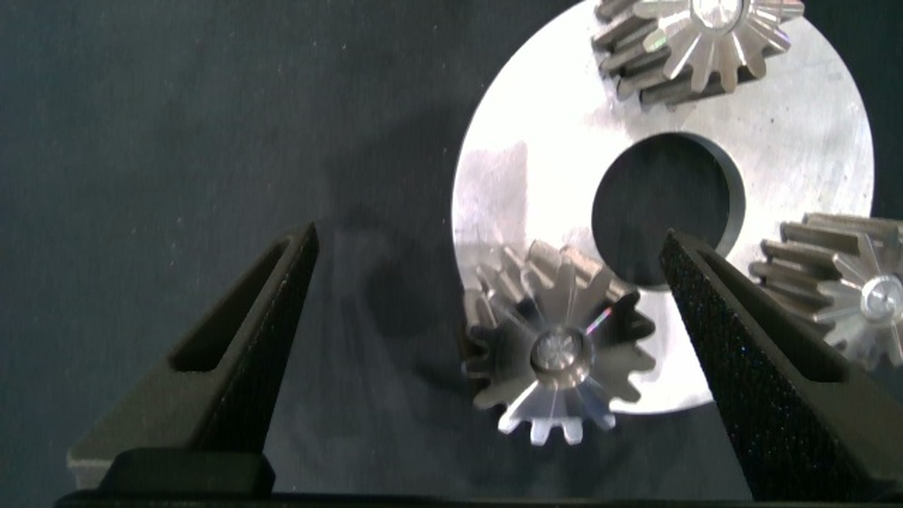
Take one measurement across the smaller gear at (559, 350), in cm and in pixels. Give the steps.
Actual size: about 4.5 cm
Edges: (559, 253), (559, 426)
Size in pixels = 426 - 253 = 173 px
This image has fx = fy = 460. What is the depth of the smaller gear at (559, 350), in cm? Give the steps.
Distance from the camera = focal length * actual size / size in pixels = 460 * 4.5 / 173 = 12.0 cm
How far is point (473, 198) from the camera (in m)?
0.14
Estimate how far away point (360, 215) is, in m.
0.15
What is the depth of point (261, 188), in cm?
14.3
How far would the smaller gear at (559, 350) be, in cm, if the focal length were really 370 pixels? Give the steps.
Distance from the camera = focal length * actual size / size in pixels = 370 * 4.5 / 173 = 9.6 cm
